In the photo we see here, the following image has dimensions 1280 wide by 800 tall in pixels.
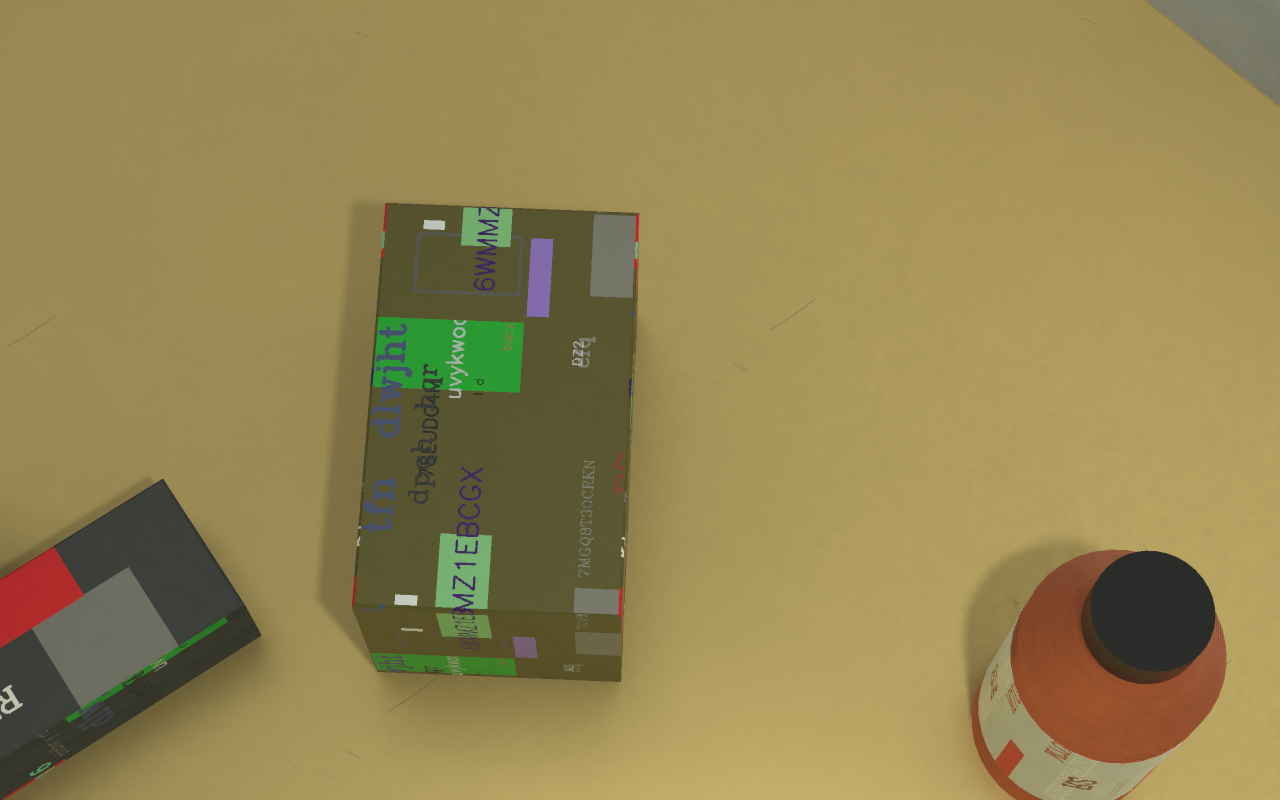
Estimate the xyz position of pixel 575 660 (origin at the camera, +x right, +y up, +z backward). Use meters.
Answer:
(-0.018, -0.073, -0.688)

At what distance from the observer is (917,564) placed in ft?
2.374

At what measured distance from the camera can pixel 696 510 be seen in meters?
0.729

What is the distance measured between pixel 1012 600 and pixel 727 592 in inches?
3.29

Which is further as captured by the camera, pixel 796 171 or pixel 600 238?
pixel 796 171

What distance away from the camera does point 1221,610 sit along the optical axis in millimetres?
720

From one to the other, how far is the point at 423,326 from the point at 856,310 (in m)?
0.150

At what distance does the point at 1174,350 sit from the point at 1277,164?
0.238 feet

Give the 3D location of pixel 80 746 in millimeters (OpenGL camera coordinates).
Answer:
(-159, -99, -698)

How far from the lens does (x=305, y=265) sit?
2.476ft

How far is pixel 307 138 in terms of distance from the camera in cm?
76.9

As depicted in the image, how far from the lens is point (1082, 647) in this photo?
604 mm

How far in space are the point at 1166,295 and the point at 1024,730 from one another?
0.172 meters

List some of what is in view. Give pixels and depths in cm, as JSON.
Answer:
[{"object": "box", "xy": [499, 443], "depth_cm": 65.8}]

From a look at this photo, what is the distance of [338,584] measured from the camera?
0.720m

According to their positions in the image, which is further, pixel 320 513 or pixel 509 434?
pixel 320 513

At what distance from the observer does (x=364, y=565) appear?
2.119 ft

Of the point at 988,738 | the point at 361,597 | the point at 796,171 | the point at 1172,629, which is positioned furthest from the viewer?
the point at 796,171
